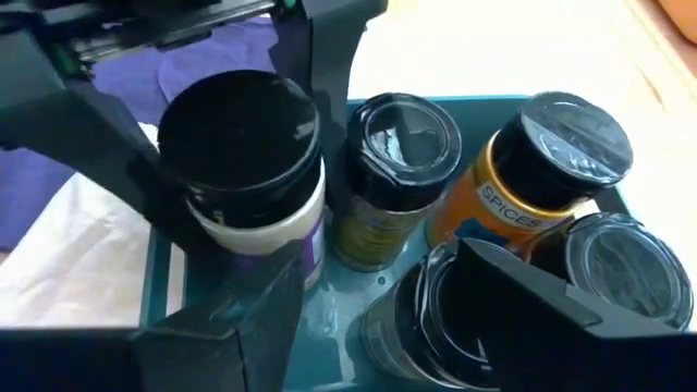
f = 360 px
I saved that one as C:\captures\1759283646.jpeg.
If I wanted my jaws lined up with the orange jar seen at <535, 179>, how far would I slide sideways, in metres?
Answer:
0.061 right
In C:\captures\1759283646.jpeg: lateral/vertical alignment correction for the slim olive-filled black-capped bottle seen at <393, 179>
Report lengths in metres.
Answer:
0.005 right, 0.018 up
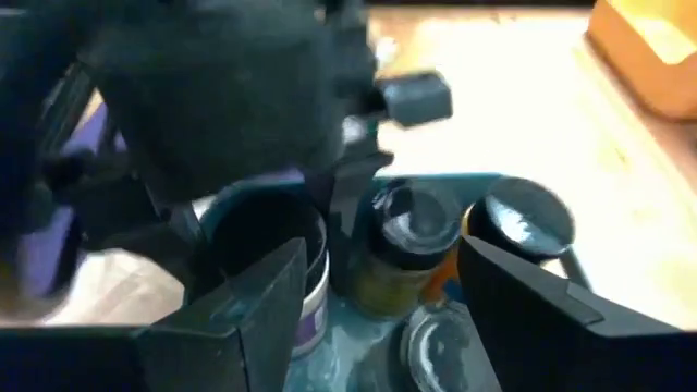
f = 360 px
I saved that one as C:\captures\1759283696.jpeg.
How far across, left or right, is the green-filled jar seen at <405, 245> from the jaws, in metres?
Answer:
0.015 right
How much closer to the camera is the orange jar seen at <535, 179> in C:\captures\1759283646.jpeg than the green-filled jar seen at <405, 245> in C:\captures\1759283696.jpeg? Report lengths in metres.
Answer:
0.024
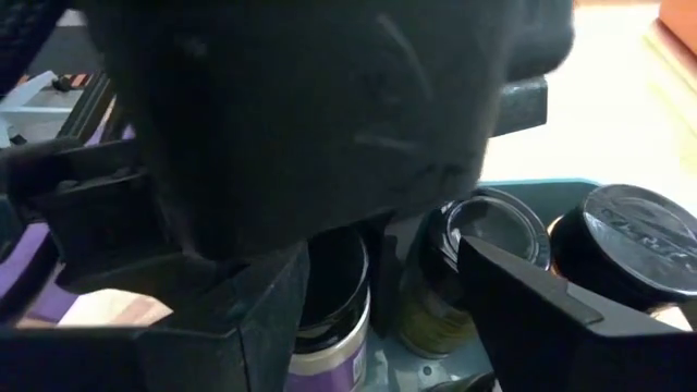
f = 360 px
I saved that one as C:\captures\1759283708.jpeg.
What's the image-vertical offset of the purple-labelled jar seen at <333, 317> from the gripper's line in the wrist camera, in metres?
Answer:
0.012 down
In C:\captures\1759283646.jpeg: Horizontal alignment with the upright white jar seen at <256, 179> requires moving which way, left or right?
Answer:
left
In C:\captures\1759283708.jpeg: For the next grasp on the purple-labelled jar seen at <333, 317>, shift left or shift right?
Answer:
left
